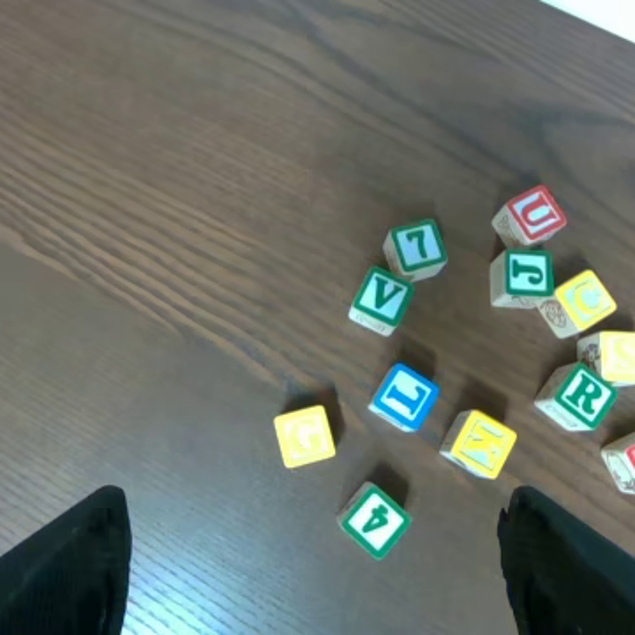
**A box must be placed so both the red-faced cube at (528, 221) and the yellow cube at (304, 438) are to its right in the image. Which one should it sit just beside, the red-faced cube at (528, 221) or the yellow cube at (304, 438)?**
The yellow cube.

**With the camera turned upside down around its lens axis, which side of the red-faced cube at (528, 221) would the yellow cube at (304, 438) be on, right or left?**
Right.

